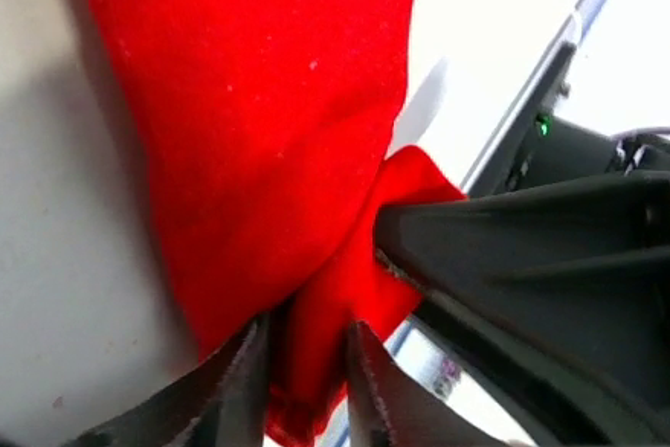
[request] How far are you from the red fabric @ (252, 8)? Measure from the fingertips. No need to be exact.
[reply] 8 cm
